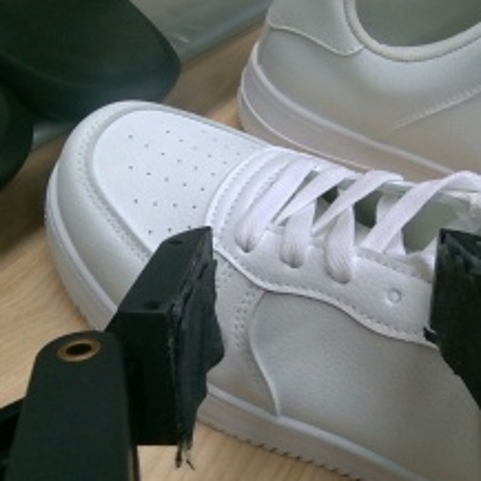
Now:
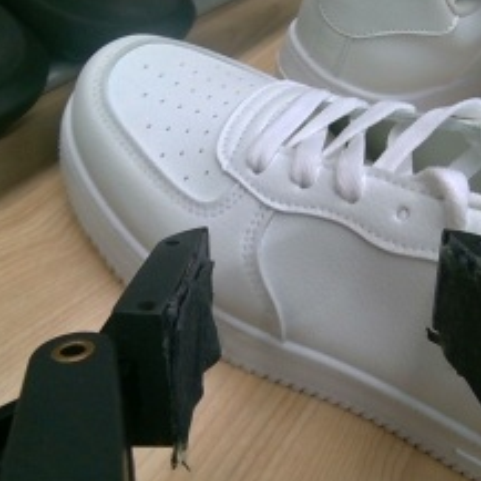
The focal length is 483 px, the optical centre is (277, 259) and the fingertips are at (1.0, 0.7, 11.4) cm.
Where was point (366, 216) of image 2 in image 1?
[358, 297]
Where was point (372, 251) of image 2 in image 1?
[364, 332]
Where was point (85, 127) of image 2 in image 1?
[71, 202]
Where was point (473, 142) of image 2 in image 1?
[461, 215]
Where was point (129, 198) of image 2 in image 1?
[117, 275]
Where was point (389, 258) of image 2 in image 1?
[381, 339]
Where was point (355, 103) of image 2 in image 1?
[343, 173]
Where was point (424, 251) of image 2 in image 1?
[417, 335]
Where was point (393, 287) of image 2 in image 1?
[386, 366]
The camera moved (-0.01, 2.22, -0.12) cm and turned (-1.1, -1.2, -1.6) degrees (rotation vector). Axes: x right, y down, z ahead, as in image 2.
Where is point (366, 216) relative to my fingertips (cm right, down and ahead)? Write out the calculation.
Match in image 1: (358, 297)
Lens distortion: small
Corrected for the turn = (358, 297) rotated by (1.1, 1.2, 1.6) degrees = (367, 290)
Shift in y = 290 - 216 = 74 px
Pixels from centre = 290 - 259 = 31 px
Depth = (focal length * move down - pixels from centre * move ahead) / shift = (483 * 2.22 - 31 * (-0.12)) / 74 = (1072.26 - (-3.72)) / 74 = 1075.98 / 74 = 14.5 cm
Right of the camera = (x - centre x) * depth / focal length = (366 - 277) * 14.5 / 483 = 2.7 cm
Down from the camera = (y - centre y) * depth / focal length = (216 - 259) * 14.5 / 483 = -1.3 cm
From the fingertips = (right, down, depth) - fingertips = (2.7, -1.3, 14.5) - (1.0, 0.7, 11.4) = (1.7, -2.0, 3.1) cm
Between the fingers? no
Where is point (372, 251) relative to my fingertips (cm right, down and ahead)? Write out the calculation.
Match in image 1: (364, 332)
Lens distortion: small
Corrected for the turn = (364, 332) rotated by (1.1, 1.2, 1.6) degrees = (372, 325)
Shift in y = 325 - 251 = 74 px
Pixels from centre = 325 - 259 = 66 px
Depth = (focal length * move down - pixels from centre * move ahead) / shift = (483 * 2.22 - 66 * (-0.12)) / 74 = (1072.26 - (-7.92)) / 74 = 1080.18 / 74 = 14.6 cm
Right of the camera = (x - centre x) * depth / focal length = (372 - 277) * 14.6 / 483 = 2.9 cm
Down from the camera = (y - centre y) * depth / focal length = (251 - 259) * 14.6 / 483 = -0.2 cm
From the fingertips = (right, down, depth) - fingertips = (2.9, -0.2, 14.6) - (1.0, 0.7, 11.4) = (1.9, -0.9, 3.2) cm
Between the fingers? no
